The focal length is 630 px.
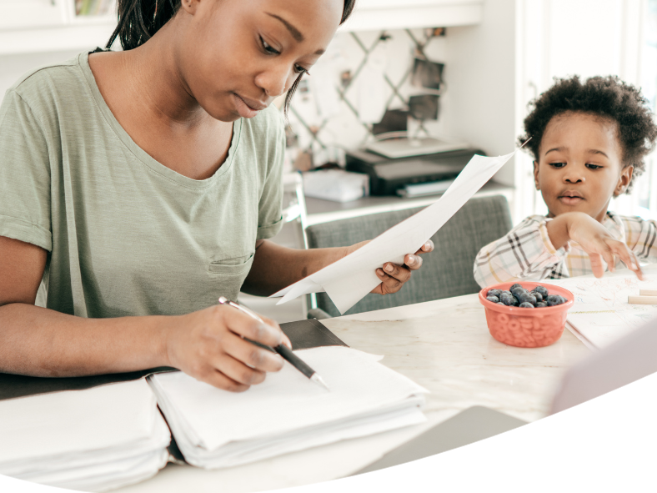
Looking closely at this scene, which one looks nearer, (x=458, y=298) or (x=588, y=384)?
(x=588, y=384)

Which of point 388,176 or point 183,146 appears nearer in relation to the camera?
point 183,146

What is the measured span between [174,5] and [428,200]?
1397 mm

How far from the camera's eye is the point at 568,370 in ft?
1.16

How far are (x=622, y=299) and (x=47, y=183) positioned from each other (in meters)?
0.75

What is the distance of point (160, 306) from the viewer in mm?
857

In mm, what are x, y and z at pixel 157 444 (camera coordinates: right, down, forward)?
(-130, 150, 473)

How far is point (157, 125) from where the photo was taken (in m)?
0.81

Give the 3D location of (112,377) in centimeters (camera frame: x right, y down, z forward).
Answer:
(-21, 13, 61)

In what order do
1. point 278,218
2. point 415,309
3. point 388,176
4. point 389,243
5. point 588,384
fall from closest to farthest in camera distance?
point 588,384
point 389,243
point 415,309
point 278,218
point 388,176

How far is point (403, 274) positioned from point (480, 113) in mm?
1714

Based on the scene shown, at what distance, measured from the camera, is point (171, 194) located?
0.81 m

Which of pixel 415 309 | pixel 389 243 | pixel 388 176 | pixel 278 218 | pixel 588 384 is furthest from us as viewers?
pixel 388 176

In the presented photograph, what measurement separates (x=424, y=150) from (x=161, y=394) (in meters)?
1.86

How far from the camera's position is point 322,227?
1.24 meters

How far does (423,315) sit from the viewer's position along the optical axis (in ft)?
2.69

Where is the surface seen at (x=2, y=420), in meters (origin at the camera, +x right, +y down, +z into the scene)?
(-0.28, 0.15, 0.52)

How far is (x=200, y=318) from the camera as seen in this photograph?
544 millimetres

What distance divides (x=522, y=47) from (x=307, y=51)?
1.66 meters

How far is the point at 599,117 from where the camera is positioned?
1277 millimetres

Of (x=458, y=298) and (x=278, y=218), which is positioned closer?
(x=458, y=298)

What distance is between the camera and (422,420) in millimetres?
544

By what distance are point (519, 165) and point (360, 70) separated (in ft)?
2.35
